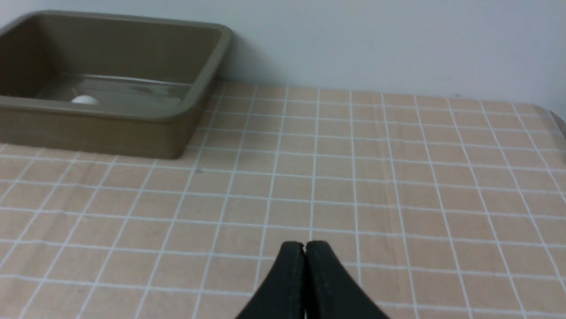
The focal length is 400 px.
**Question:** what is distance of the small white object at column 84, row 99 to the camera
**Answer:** 51.8 cm

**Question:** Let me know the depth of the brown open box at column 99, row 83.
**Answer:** 61.1 cm

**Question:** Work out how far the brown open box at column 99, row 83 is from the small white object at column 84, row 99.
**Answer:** 10.4 cm

